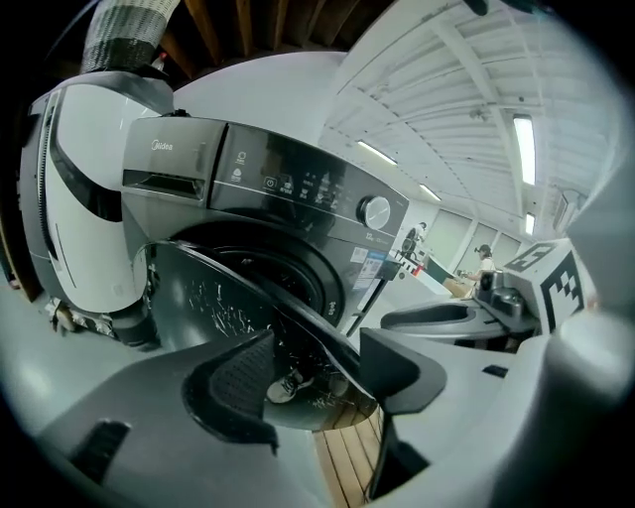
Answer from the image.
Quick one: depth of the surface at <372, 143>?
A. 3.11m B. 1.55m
A
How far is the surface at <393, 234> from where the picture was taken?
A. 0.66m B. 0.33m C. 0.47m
B
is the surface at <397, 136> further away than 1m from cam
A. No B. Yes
B
